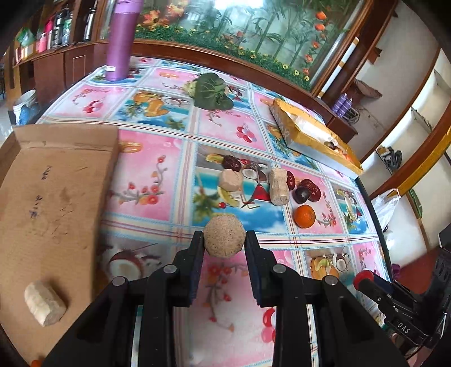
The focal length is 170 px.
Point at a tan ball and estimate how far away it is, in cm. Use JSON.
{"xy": [224, 233], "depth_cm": 11.2}
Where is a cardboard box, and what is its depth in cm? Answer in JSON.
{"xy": [299, 142], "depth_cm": 32.3}
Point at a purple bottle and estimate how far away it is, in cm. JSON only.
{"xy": [342, 98], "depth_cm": 110.3}
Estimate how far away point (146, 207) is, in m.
0.17
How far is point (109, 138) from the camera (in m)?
0.17
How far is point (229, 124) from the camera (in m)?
0.31
